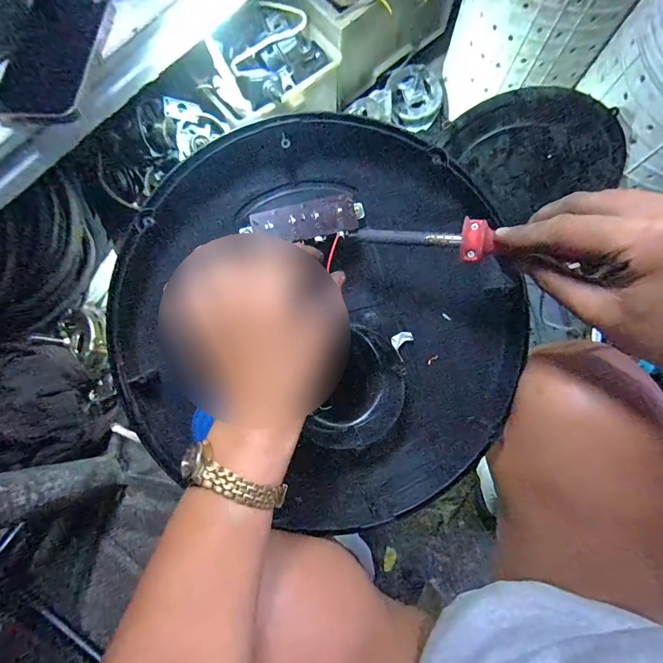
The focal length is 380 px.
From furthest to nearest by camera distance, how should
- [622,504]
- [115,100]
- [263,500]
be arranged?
[115,100], [622,504], [263,500]

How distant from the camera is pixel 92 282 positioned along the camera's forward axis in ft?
1.946

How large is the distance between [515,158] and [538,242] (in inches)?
18.53

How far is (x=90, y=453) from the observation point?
1.891 feet

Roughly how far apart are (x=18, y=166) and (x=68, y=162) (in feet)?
0.755

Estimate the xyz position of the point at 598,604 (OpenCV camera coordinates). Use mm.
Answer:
(215, 220, 309)

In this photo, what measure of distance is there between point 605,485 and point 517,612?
0.413 ft

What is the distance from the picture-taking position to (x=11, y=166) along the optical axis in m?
0.388

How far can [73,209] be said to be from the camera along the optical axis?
561 millimetres

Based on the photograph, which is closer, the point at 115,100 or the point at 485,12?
the point at 115,100

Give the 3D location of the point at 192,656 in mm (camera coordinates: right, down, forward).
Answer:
(-68, 159, 187)

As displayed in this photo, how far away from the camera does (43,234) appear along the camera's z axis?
0.528 meters

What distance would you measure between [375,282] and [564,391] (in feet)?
0.557

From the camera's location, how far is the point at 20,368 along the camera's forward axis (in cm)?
53.2

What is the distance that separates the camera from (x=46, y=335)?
1.819 ft

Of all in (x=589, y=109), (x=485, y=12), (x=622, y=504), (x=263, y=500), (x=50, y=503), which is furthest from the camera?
(x=485, y=12)

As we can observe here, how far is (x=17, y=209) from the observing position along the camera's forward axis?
1.637ft

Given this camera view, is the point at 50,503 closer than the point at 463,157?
Yes

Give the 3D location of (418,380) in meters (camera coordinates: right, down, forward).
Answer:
(0.077, 0.043, 0.340)

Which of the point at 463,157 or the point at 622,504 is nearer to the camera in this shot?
the point at 622,504

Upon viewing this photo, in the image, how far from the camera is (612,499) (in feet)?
0.952

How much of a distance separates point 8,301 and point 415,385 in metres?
0.541

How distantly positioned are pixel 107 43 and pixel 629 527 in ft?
2.078
